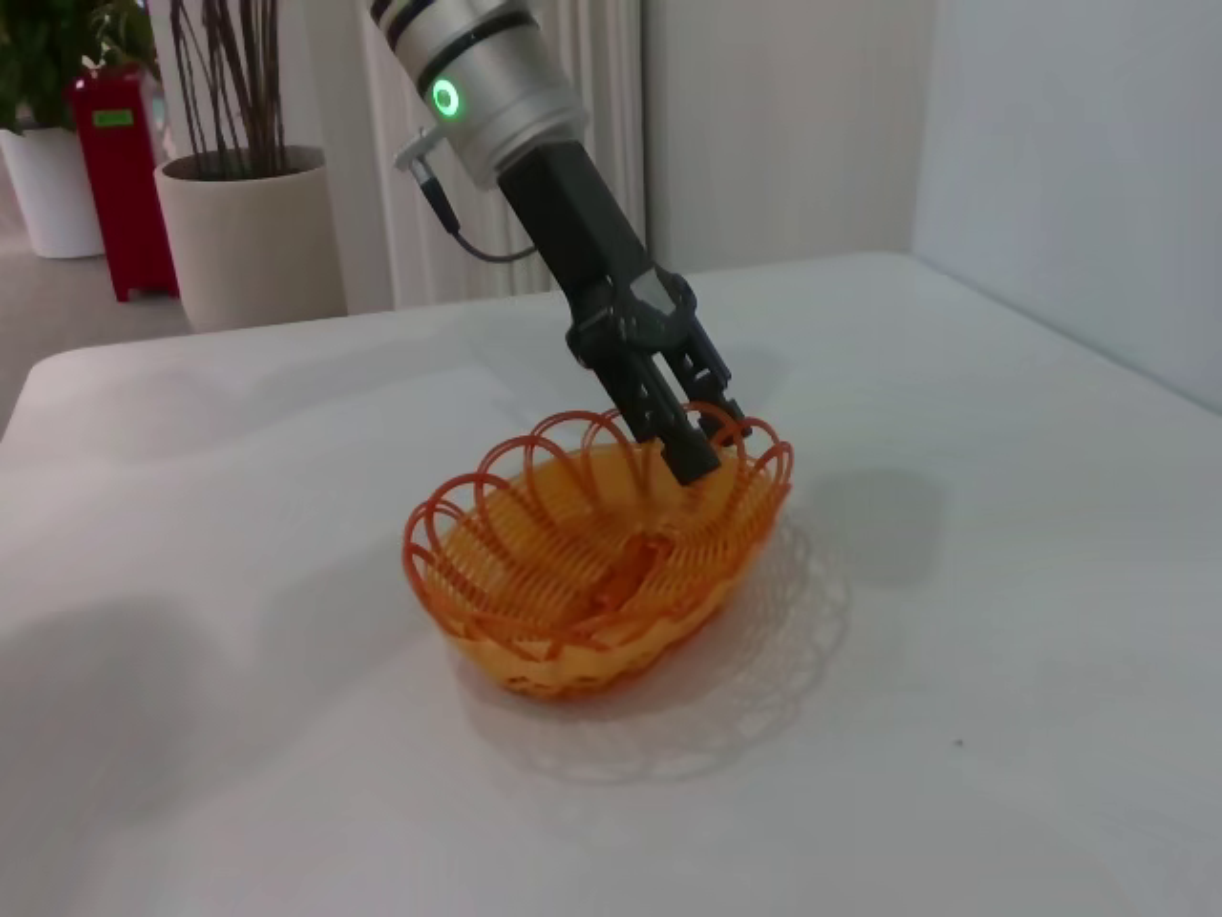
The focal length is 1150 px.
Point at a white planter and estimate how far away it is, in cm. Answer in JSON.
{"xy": [44, 161], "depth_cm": 306.0}
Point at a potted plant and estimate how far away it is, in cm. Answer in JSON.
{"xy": [243, 201], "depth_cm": 213.7}
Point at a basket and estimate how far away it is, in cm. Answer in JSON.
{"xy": [575, 568], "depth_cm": 43.3}
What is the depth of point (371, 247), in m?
1.797
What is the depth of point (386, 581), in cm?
46.4
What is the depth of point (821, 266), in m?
0.827
